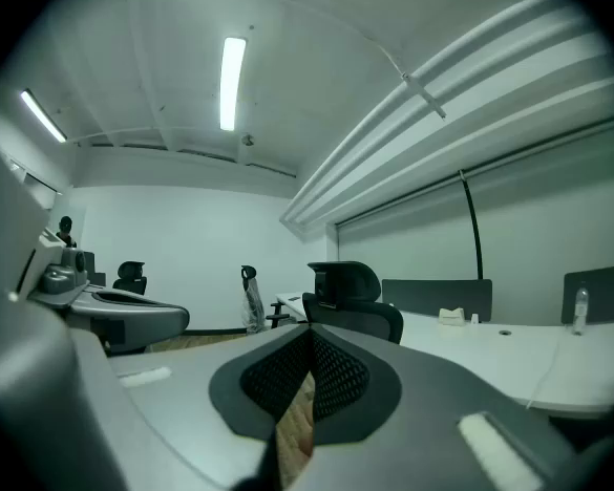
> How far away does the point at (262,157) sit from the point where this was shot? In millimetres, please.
About 2884 mm.
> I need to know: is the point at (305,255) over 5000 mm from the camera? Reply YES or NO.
NO.
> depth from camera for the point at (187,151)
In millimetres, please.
About 2356 mm.
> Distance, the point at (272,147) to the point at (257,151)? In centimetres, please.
About 32.1 cm.
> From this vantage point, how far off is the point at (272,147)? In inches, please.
About 102.2 in.
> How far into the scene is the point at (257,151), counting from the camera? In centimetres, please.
About 270.2 cm.
